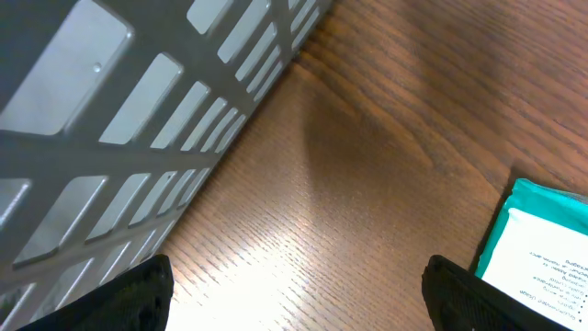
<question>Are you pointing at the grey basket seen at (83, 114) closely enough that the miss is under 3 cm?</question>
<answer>nope</answer>
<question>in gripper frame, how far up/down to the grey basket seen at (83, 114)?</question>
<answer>up: 50 mm</answer>
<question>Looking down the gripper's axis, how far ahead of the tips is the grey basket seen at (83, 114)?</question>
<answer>approx. 6 mm</answer>
